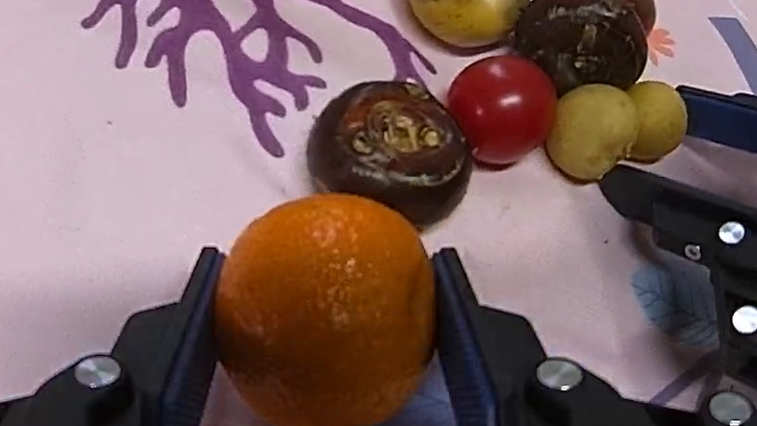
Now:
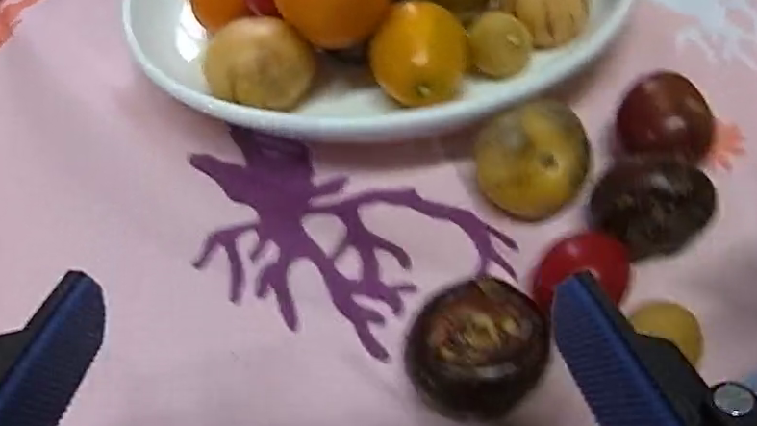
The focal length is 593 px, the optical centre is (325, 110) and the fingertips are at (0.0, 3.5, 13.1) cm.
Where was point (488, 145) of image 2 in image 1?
out of view
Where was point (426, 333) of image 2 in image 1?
[337, 120]
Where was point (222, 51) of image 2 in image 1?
out of view
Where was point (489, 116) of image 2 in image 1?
out of view
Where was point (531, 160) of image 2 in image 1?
out of view
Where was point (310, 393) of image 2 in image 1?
[184, 178]
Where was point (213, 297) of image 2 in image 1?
[95, 59]
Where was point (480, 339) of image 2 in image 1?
[397, 140]
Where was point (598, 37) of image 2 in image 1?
out of view
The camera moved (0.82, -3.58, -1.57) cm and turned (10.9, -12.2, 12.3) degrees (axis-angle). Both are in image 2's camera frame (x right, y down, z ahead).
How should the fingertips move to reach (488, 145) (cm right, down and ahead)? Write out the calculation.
In image 1: out of view, so can't triangulate
Depth by eye: about 18.8 cm
Right of the camera: about 5.3 cm
Down from the camera: about 1.2 cm
From the fingertips = (right, down, depth) - fingertips = (5.3, 1.2, 18.8) - (0.0, 3.5, 13.1) = (5.3, -2.3, 5.7) cm
Would the fingertips close on that exact spot? no
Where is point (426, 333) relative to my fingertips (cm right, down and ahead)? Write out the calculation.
In image 1: (337, 120)
Lens distortion: too large to triangulate
Depth by eye: about 15.5 cm
Right of the camera: about 2.8 cm
Down from the camera: about 6.2 cm
From the fingertips = (right, down, depth) - fingertips = (2.8, 6.2, 15.5) - (0.0, 3.5, 13.1) = (2.8, 2.7, 2.4) cm
Would the fingertips close on that exact spot? no
